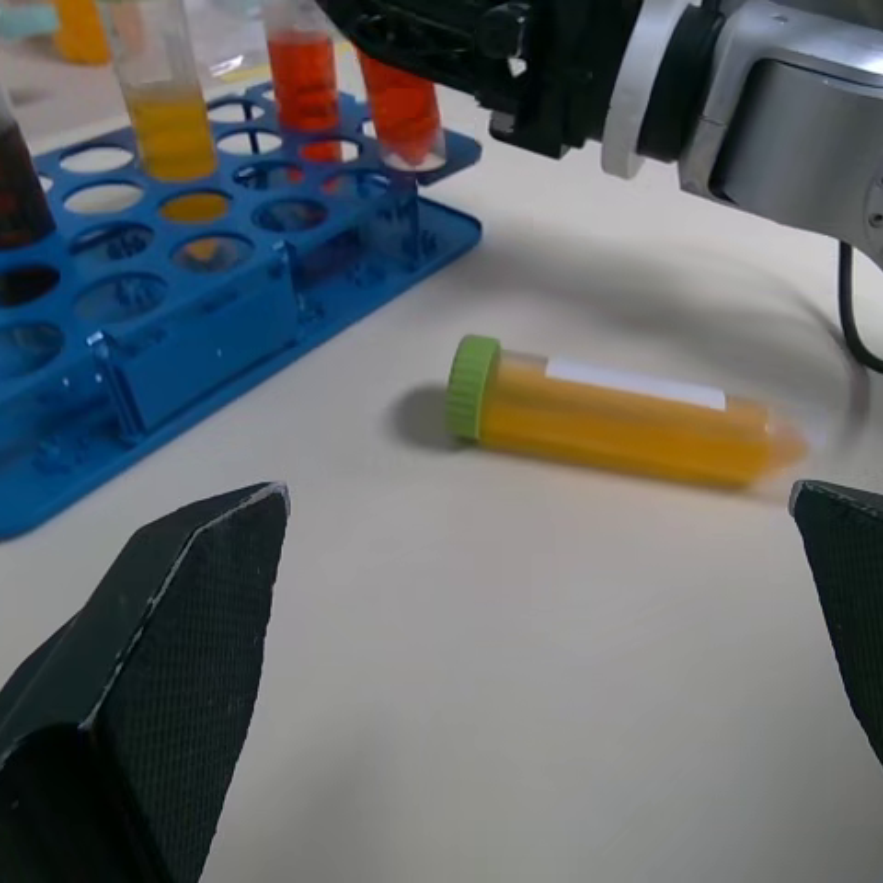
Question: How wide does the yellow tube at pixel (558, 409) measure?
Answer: around 0.032 m

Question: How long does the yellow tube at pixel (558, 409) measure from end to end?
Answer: around 0.113 m

